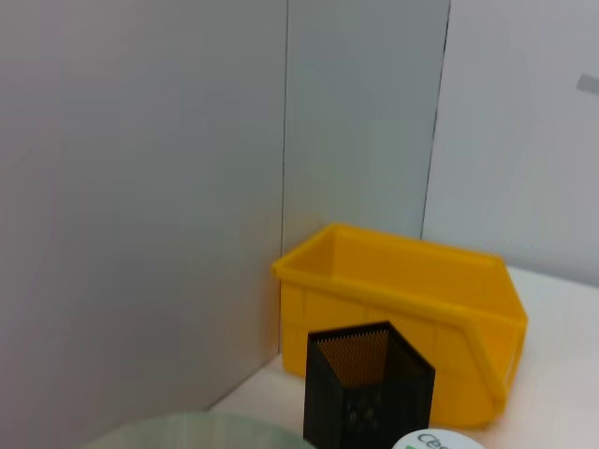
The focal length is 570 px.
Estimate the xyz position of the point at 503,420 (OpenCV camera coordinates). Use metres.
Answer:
(0.191, 0.176, 0.523)

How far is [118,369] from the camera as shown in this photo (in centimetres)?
41.4

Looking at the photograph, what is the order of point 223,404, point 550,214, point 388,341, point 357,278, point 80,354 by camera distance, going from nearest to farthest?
point 80,354 < point 388,341 < point 223,404 < point 357,278 < point 550,214

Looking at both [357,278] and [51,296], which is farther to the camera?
[357,278]

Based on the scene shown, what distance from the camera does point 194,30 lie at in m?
0.405

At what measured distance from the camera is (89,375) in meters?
0.393

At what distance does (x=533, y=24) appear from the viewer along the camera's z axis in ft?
2.507

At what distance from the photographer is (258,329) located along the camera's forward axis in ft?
1.861

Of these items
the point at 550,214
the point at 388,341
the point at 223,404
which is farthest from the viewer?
the point at 550,214

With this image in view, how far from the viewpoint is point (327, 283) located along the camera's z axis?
1.672 ft

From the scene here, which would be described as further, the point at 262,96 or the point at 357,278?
the point at 357,278

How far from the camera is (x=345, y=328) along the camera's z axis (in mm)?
453

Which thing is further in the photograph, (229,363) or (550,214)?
(550,214)

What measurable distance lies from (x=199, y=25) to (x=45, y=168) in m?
0.155

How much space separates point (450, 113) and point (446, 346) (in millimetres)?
473

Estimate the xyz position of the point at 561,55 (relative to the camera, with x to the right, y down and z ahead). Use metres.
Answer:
(0.354, -0.227, 0.760)

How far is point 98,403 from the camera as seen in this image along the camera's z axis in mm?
405

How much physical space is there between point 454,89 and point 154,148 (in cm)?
57.0

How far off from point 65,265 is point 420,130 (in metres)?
0.596

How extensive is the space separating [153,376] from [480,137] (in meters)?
0.602

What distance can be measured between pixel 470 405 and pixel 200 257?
259mm

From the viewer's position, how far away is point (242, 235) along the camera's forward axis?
508mm

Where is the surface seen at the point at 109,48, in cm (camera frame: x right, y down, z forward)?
(-11.1, -10.8, 34.8)
